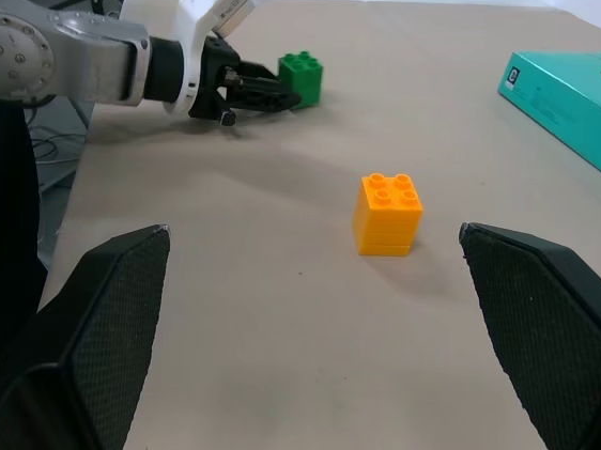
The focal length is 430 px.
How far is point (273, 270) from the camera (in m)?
0.24
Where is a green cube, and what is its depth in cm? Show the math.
Pixel: (301, 71)
Opposite edges: (300, 52), (300, 107)
Size in the image = 107 - 52 = 55 px
Real size ~ 5.0 cm
Depth = focal length * real size / size in the image = 430 * 5.0 / 55 = 39.1 cm
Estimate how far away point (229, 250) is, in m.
0.25
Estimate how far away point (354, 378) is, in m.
0.19
